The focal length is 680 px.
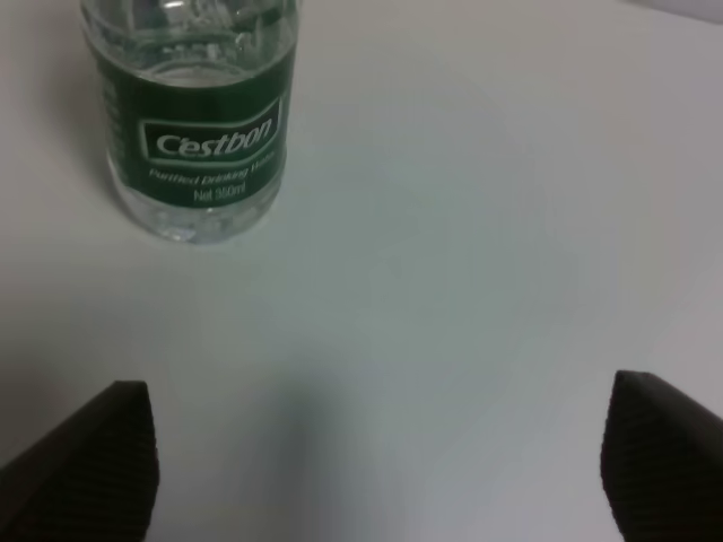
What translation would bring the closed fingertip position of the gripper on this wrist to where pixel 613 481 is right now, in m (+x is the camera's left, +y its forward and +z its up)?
(-0.041, 0.005, -0.007)

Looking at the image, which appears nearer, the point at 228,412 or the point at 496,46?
the point at 228,412

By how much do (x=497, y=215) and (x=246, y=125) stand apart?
121 mm

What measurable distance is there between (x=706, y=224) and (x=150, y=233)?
0.749ft

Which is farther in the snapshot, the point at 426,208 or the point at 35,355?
the point at 426,208

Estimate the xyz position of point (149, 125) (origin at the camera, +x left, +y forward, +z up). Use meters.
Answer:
(0.059, 0.193, 0.042)

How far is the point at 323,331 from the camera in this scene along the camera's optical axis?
235 mm

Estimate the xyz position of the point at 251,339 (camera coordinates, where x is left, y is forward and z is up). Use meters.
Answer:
(0.036, 0.229, -0.021)

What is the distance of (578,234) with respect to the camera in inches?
10.98

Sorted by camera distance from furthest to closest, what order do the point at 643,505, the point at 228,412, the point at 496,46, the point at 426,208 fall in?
the point at 496,46 > the point at 426,208 > the point at 228,412 > the point at 643,505

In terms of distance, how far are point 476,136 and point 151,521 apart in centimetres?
20.2

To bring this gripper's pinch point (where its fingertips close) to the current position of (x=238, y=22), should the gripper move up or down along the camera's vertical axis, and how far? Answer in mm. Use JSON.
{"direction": "up", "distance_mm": 96}

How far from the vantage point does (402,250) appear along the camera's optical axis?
0.260m

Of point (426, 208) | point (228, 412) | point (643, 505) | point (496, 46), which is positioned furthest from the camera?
point (496, 46)

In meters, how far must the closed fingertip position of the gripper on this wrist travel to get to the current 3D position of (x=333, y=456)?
0.096

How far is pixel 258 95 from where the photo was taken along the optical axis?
19.1cm

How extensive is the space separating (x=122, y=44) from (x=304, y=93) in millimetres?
130

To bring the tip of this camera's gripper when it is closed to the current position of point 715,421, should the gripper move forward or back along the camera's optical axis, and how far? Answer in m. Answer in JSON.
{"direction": "back", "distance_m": 0.021}

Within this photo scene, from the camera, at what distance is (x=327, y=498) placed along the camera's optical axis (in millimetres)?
204

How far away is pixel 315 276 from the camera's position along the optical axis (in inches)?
9.72

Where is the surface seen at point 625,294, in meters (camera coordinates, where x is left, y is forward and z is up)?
(-0.103, 0.265, -0.007)

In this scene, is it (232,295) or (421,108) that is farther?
(421,108)

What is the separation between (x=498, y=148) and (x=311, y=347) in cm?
13.0

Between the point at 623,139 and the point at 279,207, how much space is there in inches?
6.49

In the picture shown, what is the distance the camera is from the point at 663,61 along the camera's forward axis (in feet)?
1.160

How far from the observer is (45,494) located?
0.093m

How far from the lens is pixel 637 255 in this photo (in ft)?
0.910
